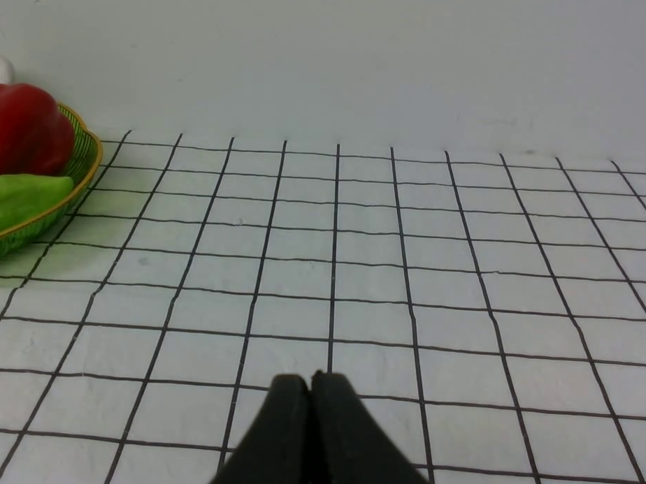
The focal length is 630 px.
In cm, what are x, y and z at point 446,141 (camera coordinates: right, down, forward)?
(10.7, -8.8, 56.1)

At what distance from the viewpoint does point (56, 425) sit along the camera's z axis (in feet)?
0.926

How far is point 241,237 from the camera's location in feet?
1.393

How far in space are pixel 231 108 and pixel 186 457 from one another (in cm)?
34.0

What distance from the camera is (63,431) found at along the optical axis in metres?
0.280

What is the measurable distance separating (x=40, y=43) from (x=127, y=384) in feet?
1.099

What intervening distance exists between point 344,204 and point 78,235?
18.9cm

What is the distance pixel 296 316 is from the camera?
14.26 inches

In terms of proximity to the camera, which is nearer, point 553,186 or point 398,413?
point 398,413

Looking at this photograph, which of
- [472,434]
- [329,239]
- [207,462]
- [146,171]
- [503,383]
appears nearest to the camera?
[207,462]

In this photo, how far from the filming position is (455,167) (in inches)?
21.36

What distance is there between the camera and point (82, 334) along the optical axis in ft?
1.091

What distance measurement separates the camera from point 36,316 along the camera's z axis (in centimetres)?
34.0

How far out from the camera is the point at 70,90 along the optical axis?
0.533 meters

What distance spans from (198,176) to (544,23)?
0.953 feet

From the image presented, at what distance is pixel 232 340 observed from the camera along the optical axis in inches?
13.39

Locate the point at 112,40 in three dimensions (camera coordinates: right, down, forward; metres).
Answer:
(-0.169, -0.162, 0.508)

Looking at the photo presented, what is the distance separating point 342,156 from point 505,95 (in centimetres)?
14.1

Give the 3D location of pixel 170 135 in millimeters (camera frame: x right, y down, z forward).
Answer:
(-132, -93, 548)

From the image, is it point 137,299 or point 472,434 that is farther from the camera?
point 137,299

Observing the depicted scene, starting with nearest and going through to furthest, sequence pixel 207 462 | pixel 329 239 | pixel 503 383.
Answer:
pixel 207 462, pixel 503 383, pixel 329 239

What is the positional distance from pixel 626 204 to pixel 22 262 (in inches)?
17.41
